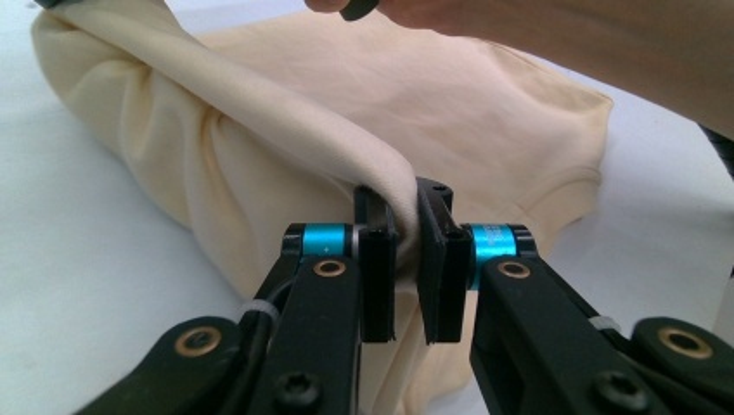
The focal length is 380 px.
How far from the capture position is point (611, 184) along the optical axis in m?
0.243

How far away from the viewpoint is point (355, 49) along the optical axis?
27.9cm

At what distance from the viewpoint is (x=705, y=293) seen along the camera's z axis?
0.197m

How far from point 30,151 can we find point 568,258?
0.873ft

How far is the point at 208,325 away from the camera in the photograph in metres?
0.060

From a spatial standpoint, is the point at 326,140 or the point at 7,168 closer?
the point at 326,140

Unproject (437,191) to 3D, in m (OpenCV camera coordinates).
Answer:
(0.018, -0.004, 0.098)

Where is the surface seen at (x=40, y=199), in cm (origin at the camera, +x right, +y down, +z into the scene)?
(-13.9, -0.3, 15.9)

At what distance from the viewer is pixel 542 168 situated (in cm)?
23.4

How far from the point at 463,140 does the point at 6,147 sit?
23.6 cm

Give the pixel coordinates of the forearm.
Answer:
(572, 33)

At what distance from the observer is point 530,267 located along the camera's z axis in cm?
7.3

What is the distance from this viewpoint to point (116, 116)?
0.539 ft

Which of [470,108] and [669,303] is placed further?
[470,108]

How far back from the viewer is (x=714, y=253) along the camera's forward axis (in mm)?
221

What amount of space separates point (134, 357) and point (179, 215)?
0.058m

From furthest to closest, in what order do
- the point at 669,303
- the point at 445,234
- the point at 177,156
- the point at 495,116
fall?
the point at 495,116 → the point at 669,303 → the point at 177,156 → the point at 445,234

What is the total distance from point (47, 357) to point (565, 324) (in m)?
0.154
